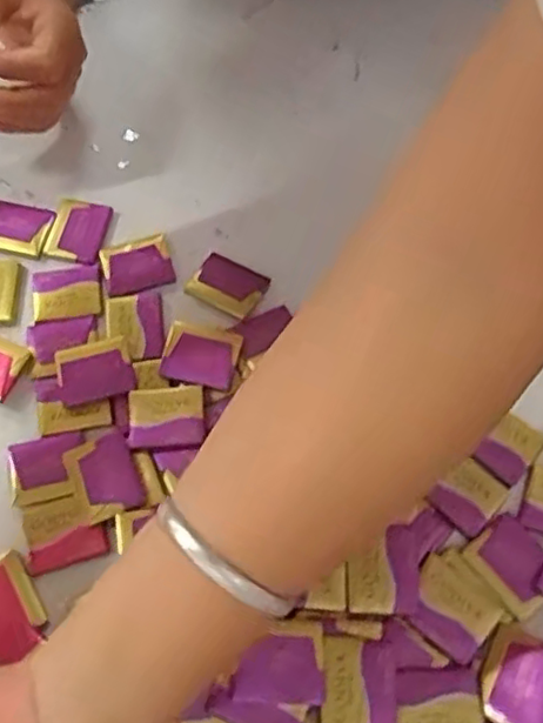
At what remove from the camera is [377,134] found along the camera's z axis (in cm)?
45.6

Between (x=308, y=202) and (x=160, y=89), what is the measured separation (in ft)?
0.431

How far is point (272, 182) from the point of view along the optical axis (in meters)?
0.446

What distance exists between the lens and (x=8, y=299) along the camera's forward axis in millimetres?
411

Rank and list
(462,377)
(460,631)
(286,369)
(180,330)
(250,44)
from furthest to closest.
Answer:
(250,44), (180,330), (460,631), (286,369), (462,377)

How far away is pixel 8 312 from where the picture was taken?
409 mm

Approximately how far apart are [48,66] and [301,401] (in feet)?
0.867

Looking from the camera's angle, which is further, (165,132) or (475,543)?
(165,132)

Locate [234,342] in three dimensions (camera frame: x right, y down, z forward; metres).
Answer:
(-0.020, -0.010, 0.396)

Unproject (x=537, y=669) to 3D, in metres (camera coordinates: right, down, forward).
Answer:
(0.113, 0.131, 0.330)

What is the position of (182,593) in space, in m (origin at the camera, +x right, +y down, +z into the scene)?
(-0.030, 0.077, 0.250)

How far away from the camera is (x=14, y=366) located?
1.281ft

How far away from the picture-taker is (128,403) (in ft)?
1.267

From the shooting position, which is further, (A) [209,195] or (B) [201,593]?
(A) [209,195]

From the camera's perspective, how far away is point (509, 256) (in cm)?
20.6

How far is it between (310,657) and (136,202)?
0.269 meters

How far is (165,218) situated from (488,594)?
0.869 ft

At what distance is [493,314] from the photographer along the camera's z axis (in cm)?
21.3

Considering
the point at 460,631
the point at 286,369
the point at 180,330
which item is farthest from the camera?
the point at 180,330

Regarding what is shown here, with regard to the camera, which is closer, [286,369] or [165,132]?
[286,369]

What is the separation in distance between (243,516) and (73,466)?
0.512 feet

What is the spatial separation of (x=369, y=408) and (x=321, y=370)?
0.066 ft

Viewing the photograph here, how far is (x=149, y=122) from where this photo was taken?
0.465 meters
